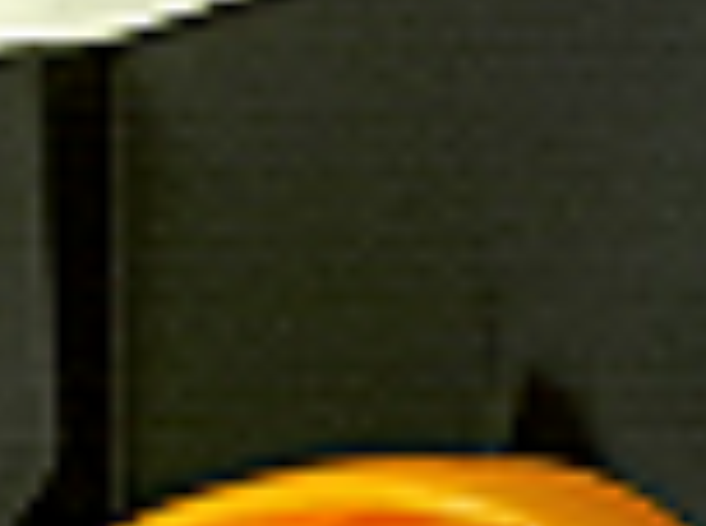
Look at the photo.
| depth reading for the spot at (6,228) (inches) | 22.4 |
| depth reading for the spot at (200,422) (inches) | 21.3 |
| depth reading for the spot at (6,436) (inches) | 21.5 |
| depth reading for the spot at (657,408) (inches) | 16.3 |
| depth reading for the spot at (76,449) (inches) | 21.3 |
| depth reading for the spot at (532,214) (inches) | 17.5 |
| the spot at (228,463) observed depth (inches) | 20.8 |
